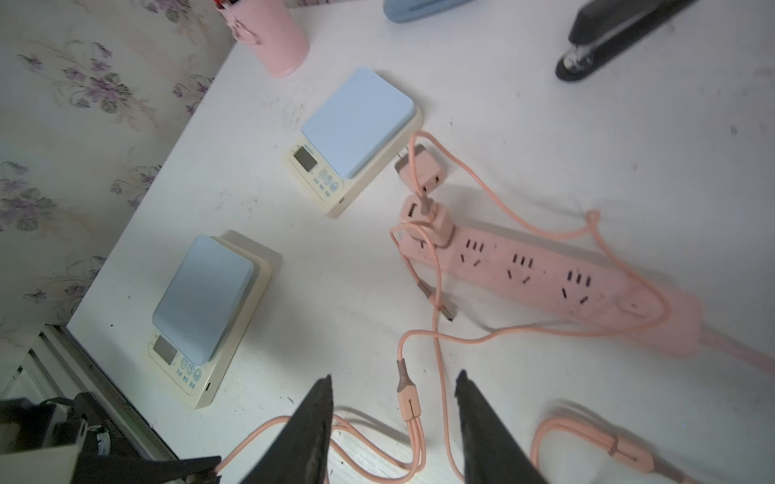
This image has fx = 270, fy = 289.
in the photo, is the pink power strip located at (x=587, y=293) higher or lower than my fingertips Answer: higher
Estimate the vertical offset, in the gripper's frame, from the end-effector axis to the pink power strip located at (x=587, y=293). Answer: down by 1.7 inches
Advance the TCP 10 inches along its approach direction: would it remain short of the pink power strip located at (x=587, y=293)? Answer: no
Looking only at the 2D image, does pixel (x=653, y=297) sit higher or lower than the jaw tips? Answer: higher
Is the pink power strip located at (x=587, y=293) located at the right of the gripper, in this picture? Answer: yes
